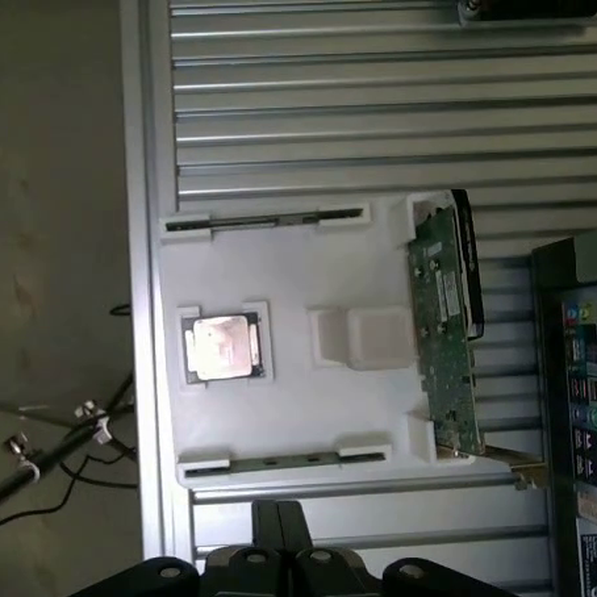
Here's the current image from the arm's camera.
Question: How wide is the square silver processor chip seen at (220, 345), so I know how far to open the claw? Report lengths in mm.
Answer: 51 millimetres or so.

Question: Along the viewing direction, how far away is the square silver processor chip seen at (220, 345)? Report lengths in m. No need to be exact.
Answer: It's roughly 0.35 metres from the lens.

